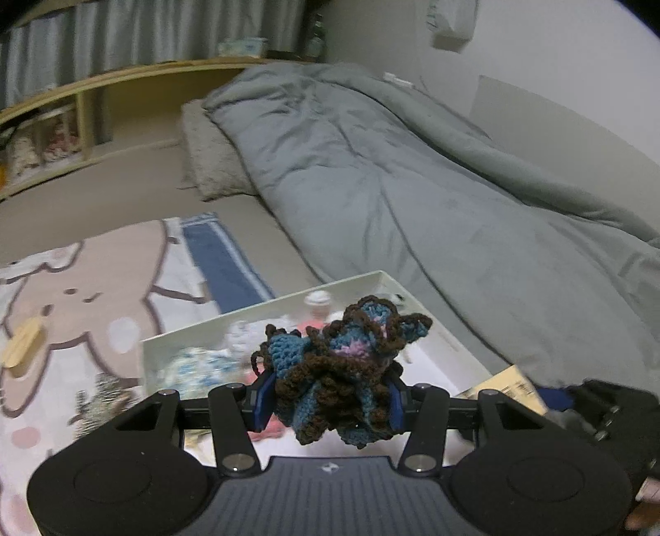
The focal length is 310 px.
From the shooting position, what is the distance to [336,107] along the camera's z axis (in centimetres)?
62.2

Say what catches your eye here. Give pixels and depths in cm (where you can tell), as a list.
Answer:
- cartoon-print blanket [83, 297]: 35.3 cm
- white tray [264, 311]: 33.8 cm
- wooden block [22, 344]

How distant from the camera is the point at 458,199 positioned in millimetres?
410

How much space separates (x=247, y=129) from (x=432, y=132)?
407 mm

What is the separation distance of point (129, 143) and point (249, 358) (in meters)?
1.06

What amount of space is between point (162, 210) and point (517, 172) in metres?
0.76

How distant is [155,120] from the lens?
3.020ft

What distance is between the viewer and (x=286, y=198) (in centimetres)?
53.6

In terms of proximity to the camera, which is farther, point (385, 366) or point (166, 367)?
point (166, 367)

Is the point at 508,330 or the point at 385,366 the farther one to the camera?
the point at 508,330

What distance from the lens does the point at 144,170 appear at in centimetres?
71.4

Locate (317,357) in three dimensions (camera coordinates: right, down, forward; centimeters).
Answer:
(-0.5, 2.3, 12.1)

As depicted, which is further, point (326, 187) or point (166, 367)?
point (326, 187)

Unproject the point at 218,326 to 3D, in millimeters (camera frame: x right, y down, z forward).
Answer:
(-120, 28, 316)

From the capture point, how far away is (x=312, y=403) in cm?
12.2

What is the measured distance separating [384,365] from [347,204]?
1.290ft

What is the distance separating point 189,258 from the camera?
43.2cm

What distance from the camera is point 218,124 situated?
63.5 centimetres
